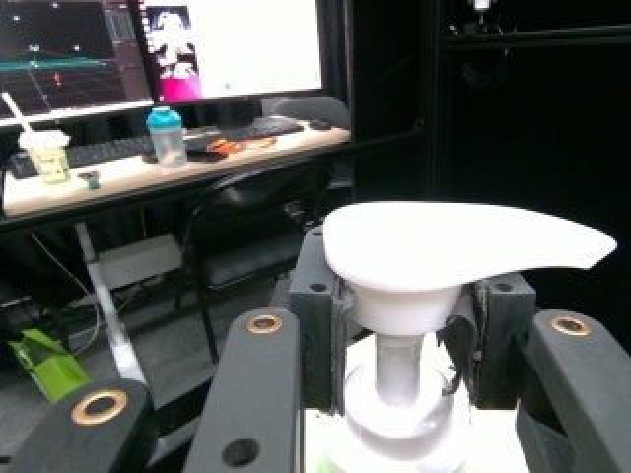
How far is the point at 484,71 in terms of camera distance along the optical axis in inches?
49.72

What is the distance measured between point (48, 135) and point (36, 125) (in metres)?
0.257

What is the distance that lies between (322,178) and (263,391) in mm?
1274

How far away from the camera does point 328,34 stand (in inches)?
63.43

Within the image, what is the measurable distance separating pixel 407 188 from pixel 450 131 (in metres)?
0.247

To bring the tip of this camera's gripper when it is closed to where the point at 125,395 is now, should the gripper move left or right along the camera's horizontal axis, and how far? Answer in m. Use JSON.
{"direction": "left", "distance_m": 0.046}

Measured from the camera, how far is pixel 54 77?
4.378ft

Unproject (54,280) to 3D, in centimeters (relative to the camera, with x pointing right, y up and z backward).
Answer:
(-107.6, -18.4, -187.2)

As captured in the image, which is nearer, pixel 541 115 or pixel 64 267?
pixel 541 115

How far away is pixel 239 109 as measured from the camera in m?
1.699

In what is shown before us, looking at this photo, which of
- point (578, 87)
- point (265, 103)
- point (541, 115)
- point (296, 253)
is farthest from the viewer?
point (265, 103)

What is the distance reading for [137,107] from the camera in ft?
4.854

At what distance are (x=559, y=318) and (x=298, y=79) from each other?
5.508 feet

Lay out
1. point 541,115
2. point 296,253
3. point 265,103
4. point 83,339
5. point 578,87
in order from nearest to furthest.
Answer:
point 578,87
point 541,115
point 296,253
point 83,339
point 265,103

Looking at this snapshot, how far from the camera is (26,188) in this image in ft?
3.841

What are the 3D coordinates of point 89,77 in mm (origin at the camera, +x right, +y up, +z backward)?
(-692, 491, -1383)

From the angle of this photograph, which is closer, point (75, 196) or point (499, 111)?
point (75, 196)

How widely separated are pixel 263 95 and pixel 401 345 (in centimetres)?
162.3

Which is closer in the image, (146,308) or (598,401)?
(598,401)

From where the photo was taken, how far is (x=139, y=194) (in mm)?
1022

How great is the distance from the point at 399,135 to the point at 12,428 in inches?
60.26

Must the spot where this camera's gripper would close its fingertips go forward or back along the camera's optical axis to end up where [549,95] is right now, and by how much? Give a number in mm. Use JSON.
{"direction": "forward", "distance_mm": 1003}

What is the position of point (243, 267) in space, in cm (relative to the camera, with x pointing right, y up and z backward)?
(-21.6, -9.4, -133.8)

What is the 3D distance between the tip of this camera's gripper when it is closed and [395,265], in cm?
3.1

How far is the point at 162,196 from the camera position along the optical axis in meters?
1.066

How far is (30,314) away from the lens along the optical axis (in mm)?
1959

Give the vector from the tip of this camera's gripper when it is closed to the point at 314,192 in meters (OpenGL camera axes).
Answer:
(-0.019, 0.146, -1.231)
